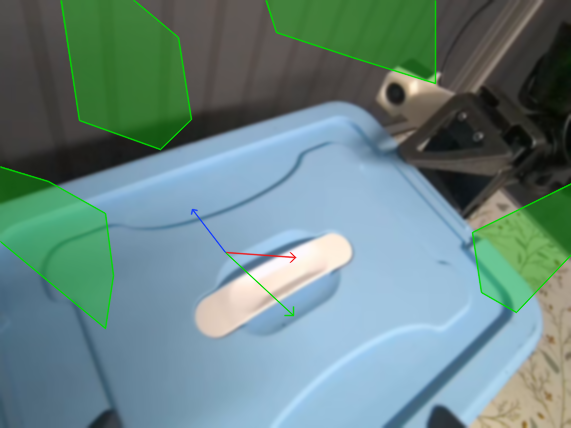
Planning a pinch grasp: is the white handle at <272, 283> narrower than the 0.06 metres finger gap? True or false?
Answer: true
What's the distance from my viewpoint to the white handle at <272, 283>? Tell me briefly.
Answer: Estimated at 0.236 metres.
